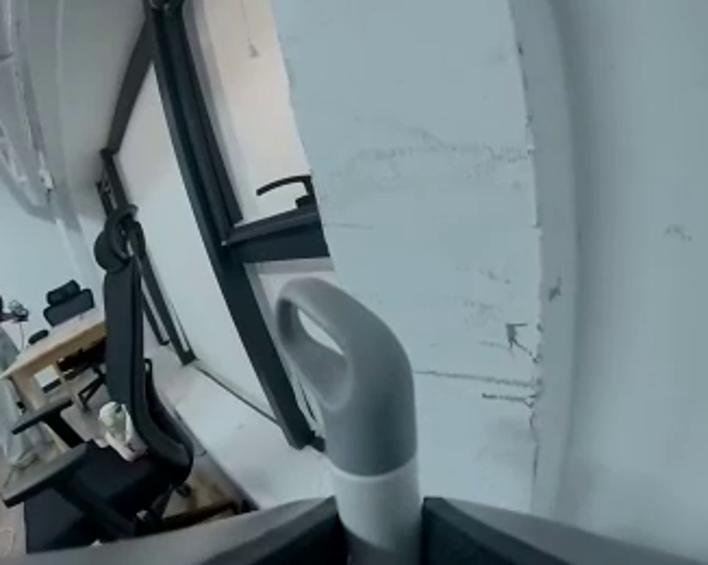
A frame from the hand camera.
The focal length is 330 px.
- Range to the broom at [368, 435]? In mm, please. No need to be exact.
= 67
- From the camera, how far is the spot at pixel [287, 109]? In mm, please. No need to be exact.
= 680
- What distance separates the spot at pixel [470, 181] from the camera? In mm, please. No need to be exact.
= 105
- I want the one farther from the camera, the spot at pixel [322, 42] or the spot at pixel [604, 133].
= spot at pixel [322, 42]
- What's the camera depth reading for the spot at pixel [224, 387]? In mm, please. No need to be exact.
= 1900
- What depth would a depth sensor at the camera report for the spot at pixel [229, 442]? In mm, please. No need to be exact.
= 1435
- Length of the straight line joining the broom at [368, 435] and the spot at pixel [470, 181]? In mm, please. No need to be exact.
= 86
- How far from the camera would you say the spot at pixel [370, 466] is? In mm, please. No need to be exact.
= 68
